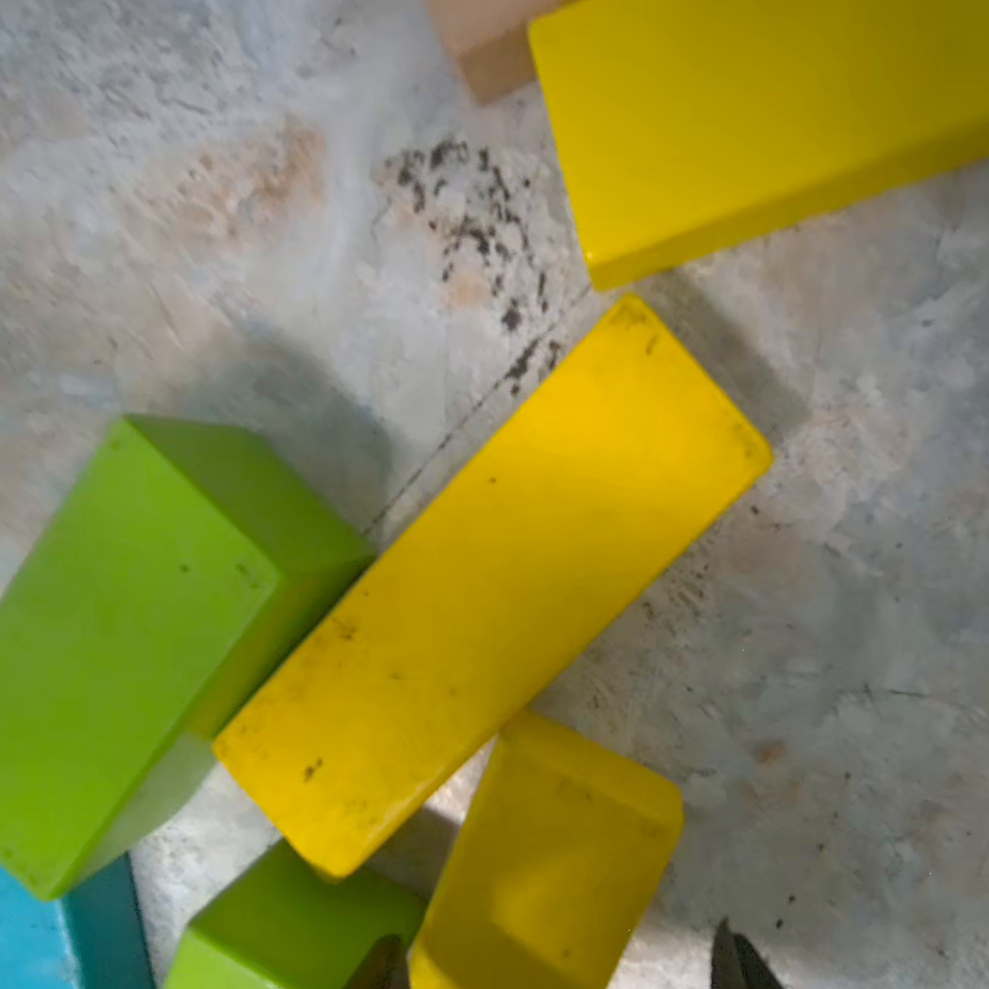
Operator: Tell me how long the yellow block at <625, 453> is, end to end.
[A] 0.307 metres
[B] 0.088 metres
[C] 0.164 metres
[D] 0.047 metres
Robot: [B]
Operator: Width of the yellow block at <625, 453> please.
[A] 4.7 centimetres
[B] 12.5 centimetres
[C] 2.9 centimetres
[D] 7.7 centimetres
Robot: [C]
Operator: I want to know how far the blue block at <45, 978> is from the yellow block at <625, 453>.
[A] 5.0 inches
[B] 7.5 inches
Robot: [A]
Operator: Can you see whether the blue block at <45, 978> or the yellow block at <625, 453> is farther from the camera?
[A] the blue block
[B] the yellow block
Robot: [A]
